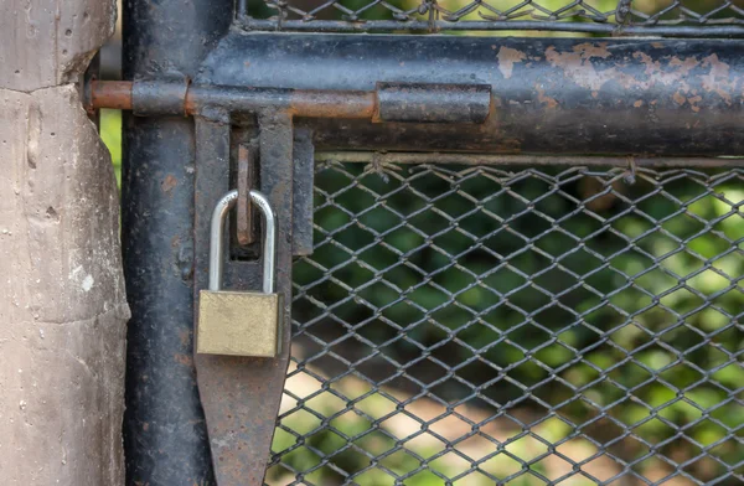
1. how wide would u say the metal loop at (220,242) is
Answer in cm. No need to be exact.
To fit around the metal loop at (220,242), the fingers should spread 3 centimeters.
2. Give me the direct distance from the padlock at (239,306) to the metal loop at (220,242). Answer in cm. No need to be exact.
The distance separating the padlock at (239,306) and the metal loop at (220,242) is roughly 3 centimeters.
3. Planning a pinch grasp on the padlock at (239,306): how wide is it? Answer in cm. No need to be exact.
Edge to edge, the padlock at (239,306) spans 4 centimeters.
4. What does the metal loop at (220,242) measure lengthwise? Answer in cm. No need to be exact.
In the real world, the longest dimension of the metal loop at (220,242) is about 5 centimeters.
5. What's the physical length of the padlock at (239,306)? Answer in cm. No need to be exact.
The longest visible dimension of the padlock at (239,306) is 8 centimeters.
